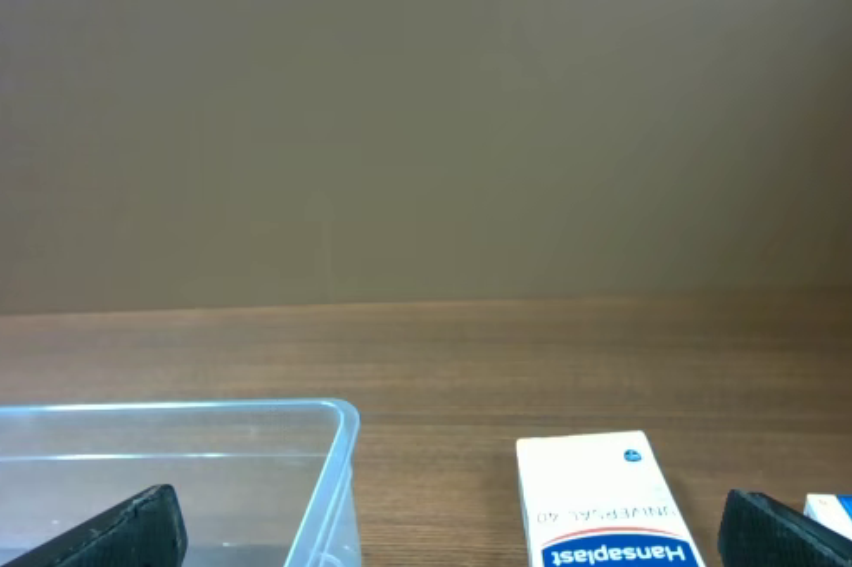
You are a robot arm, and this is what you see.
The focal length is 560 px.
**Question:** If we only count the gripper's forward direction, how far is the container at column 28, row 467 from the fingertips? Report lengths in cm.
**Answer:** 17.8 centimetres more.

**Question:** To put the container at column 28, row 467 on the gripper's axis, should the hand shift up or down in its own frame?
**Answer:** It's down.

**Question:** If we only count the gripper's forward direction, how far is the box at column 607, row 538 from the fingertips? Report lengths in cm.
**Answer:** 13.5 centimetres more.

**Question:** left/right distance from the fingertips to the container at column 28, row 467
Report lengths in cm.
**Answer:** Probably 25.2 centimetres left.

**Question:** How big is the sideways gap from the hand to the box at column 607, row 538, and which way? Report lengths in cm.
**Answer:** Roughly 6.9 centimetres right for the box at column 607, row 538.

